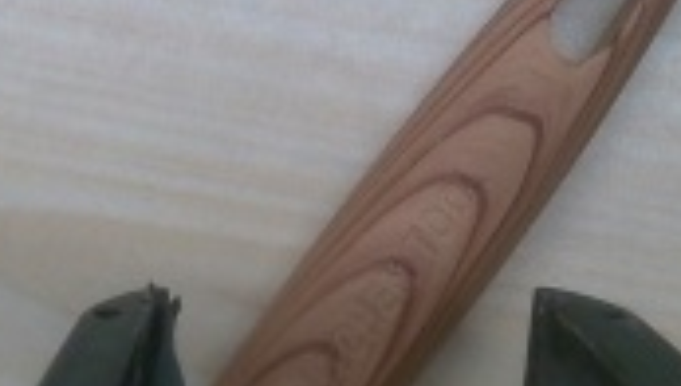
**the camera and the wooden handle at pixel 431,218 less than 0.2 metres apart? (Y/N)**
Y

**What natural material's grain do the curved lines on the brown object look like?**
Wood

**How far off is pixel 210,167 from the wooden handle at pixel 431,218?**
~0.038 metres

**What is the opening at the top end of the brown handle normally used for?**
It is normally used for hanging the utensil on a hook.

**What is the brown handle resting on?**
A pale, light-coloured surface

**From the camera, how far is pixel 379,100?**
~0.142 metres

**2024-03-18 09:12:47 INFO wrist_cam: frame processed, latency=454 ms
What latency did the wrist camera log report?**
The log reported a latency of 454 ms.

